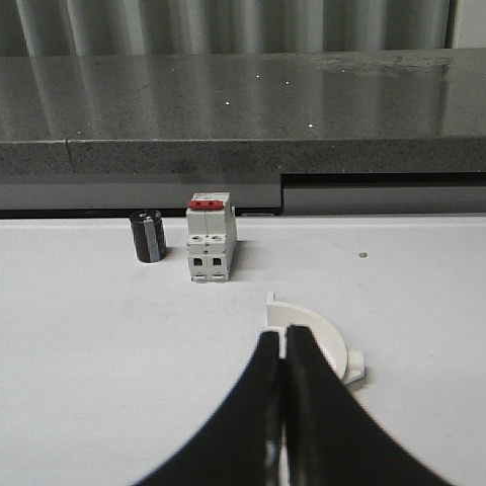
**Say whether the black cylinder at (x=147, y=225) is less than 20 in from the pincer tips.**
yes

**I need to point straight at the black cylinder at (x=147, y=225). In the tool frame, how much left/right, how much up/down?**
5.4 in left, 3.6 in down

